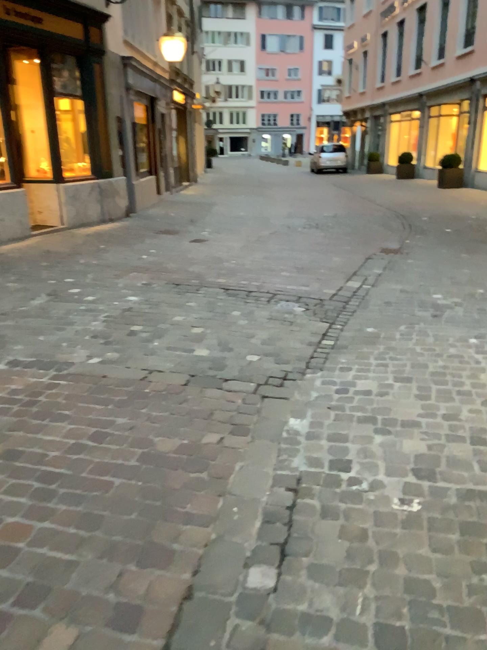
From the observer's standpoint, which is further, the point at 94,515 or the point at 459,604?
the point at 94,515

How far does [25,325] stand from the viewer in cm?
418

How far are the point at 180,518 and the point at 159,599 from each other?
1.24 feet

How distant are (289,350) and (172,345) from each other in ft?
2.63

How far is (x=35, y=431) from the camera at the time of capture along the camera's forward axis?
254cm

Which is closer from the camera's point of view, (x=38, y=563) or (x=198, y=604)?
(x=198, y=604)

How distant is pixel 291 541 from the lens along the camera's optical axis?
185cm

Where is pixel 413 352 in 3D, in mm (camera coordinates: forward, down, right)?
(3486, 229, 1116)

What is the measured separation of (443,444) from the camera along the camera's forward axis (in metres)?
2.40

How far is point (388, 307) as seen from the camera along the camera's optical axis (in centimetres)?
452

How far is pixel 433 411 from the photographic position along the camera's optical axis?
2.71 m

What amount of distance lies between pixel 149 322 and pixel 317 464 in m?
2.22

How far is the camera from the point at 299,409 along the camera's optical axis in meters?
2.81

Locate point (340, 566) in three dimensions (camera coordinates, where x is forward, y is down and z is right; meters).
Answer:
(1.73, 0.80, 0.32)

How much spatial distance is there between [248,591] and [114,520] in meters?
0.58

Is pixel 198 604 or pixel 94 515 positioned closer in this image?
pixel 198 604

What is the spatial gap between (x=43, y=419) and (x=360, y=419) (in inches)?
62.4

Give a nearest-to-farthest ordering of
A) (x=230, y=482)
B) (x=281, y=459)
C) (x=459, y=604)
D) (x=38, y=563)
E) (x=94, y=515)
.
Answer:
(x=459, y=604)
(x=38, y=563)
(x=94, y=515)
(x=230, y=482)
(x=281, y=459)

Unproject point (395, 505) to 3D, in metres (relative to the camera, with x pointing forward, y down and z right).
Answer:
(2.01, 0.71, 0.58)

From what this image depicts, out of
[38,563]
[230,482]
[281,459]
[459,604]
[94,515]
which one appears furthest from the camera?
[281,459]

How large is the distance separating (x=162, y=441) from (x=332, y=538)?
0.94 metres

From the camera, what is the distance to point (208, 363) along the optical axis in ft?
11.1

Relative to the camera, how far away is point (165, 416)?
271 cm
